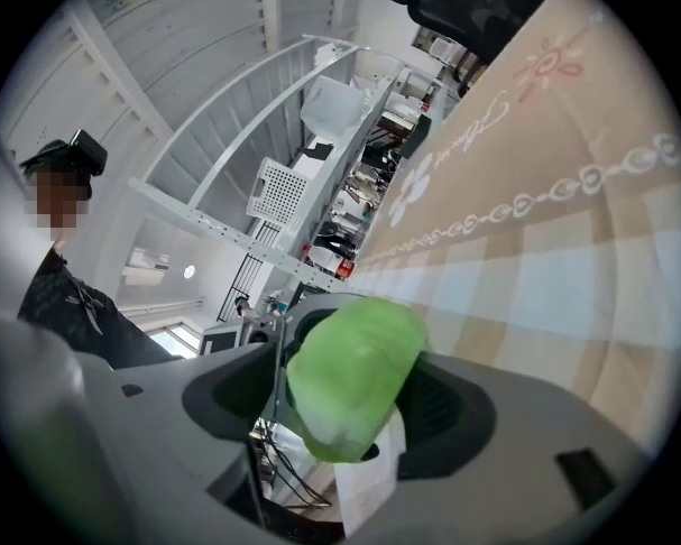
Is pixel x=385, y=123 more than 300 in from where the picture was taken? Write 1 for yes and 0 for no.
Answer: 0
Is pixel x=230, y=301 nearer to the camera than pixel x=417, y=311, or the other way round?
Answer: pixel x=417, y=311
How far does pixel x=261, y=285 lie from the point of view of this shot? [inches]
Answer: 251.5
